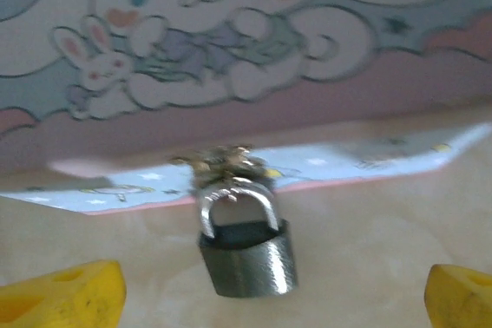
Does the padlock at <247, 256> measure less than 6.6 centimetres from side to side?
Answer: Yes
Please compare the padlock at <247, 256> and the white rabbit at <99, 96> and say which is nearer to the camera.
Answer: The white rabbit
